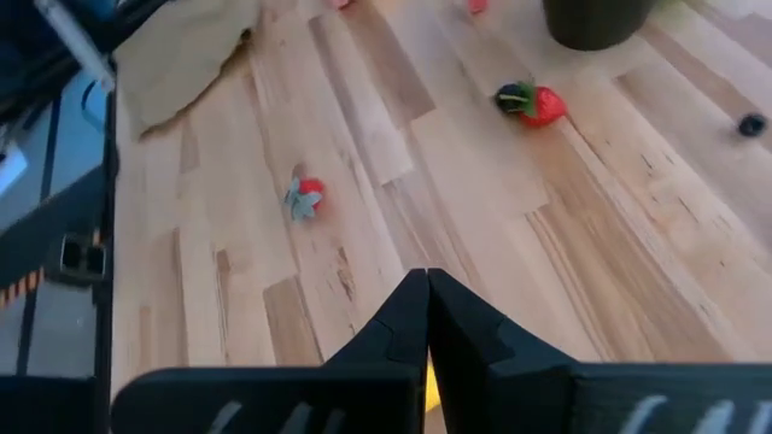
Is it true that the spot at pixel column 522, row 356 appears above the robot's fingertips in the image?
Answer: no
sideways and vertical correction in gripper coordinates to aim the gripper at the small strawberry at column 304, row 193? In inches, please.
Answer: left: 3.7 inches; down: 1.9 inches
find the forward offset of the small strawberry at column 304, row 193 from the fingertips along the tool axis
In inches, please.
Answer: about 9.7 inches
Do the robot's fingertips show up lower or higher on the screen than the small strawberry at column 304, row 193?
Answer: lower
